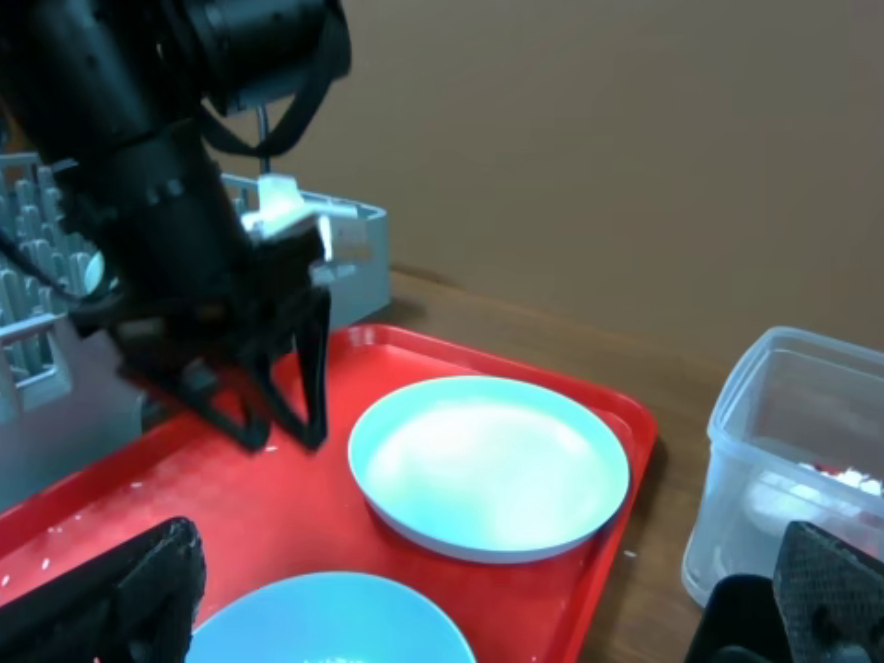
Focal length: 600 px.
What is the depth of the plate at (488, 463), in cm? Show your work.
Real size ~ 18.0 cm
Opposite edges: (352, 469), (628, 469)
Size in the image = 628 - 352 = 276 px
Distance from the camera = focal length * real size / size in the image = 600 * 18.0 / 276 = 39.1 cm
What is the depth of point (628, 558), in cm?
35.1
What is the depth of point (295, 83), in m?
0.252
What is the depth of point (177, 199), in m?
0.228
